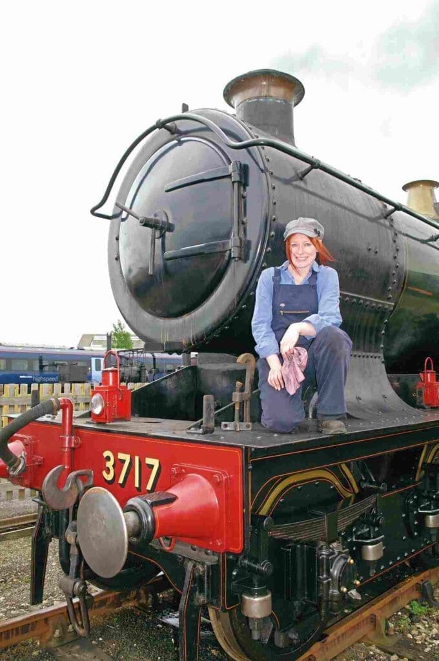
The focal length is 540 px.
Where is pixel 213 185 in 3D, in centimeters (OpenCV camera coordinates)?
(-3, -78, 290)

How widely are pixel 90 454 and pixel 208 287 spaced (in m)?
1.04

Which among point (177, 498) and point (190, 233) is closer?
point (177, 498)

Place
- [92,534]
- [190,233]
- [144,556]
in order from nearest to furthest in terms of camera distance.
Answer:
[92,534] < [144,556] < [190,233]

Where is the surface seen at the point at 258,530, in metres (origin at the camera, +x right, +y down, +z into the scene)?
(0.16, 0.79, 2.15)

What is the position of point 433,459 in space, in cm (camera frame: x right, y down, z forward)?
(136, 82, 344)

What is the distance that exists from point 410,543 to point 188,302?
1936mm

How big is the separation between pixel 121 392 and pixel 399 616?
88.5 inches

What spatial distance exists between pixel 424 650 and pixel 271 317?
2.08 m

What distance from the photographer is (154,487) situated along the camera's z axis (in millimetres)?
2295

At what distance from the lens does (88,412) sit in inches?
121

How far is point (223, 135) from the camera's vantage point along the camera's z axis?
108 inches

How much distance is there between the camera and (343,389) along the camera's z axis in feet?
8.16

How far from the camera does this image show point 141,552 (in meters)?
2.54

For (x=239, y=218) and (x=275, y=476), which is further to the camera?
(x=239, y=218)

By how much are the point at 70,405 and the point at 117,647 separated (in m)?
1.43

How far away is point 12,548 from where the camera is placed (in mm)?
4586

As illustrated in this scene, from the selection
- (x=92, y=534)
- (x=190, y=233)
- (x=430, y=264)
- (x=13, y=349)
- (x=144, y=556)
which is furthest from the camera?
(x=13, y=349)

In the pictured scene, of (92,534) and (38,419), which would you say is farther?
(38,419)

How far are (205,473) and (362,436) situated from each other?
0.85 m

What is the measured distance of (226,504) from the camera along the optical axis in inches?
78.9

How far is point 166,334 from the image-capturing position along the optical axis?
313 centimetres

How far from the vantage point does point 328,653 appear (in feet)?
9.07
